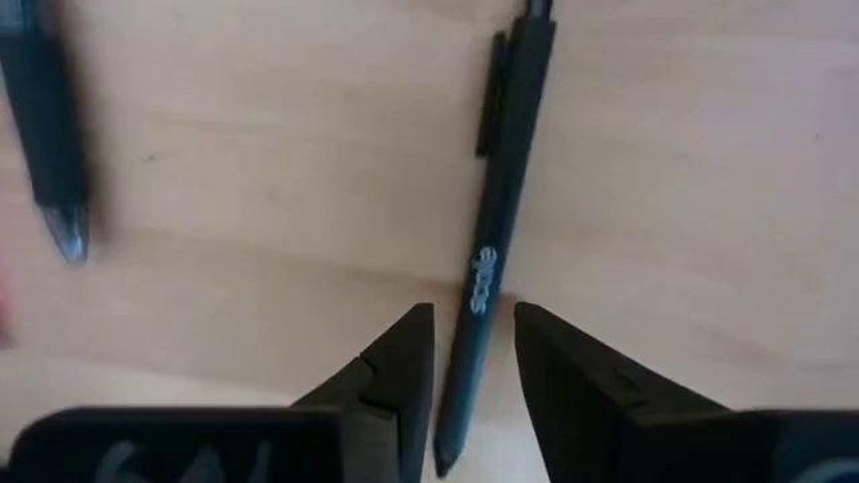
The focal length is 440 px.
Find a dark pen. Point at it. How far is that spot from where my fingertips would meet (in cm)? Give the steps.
Where the fingertips would meet: at (474, 318), depth ≈ 10.9 cm
Dark pen: at (31, 48), depth ≈ 9.3 cm
Ahead = object depth - fingertip depth = 9.3 - 10.9 = -1.6 cm
Right of the fingertips ≈ -9.6 cm
Down from the fingertips ≈ -6.0 cm
Distance = √(ahead² + right² + down²) = √((-1.6)² + (-9.6)² + (-6.0)²) = 11.4 cm
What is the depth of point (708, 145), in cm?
11.3
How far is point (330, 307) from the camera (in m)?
0.12
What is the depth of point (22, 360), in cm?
12.2
